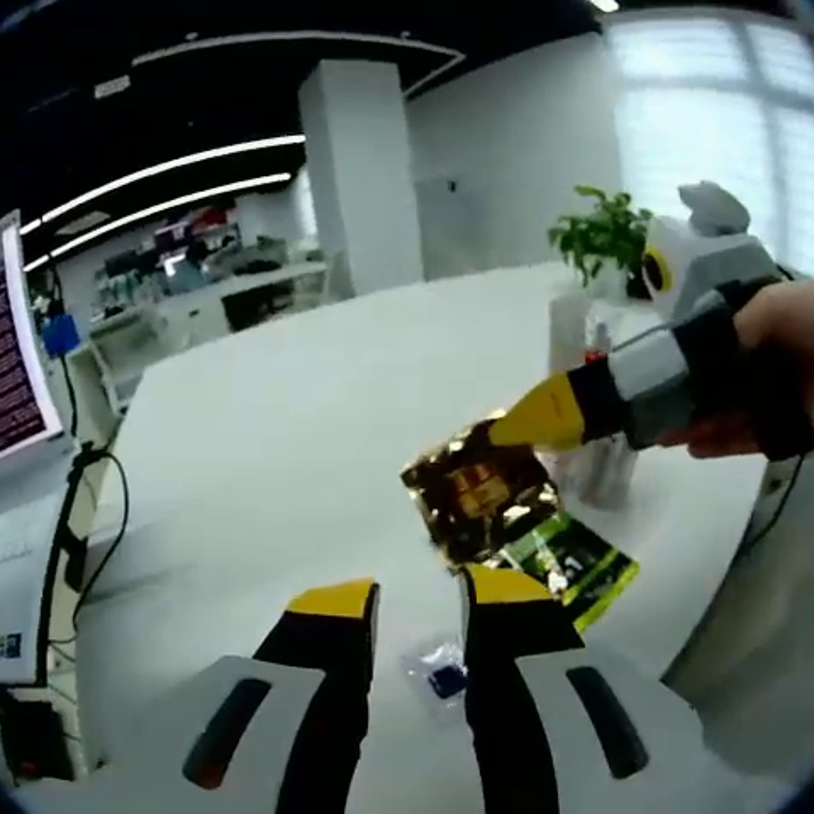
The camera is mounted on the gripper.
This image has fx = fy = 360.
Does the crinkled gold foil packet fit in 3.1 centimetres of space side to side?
no

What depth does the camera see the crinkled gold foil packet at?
Looks like 16.9 centimetres.

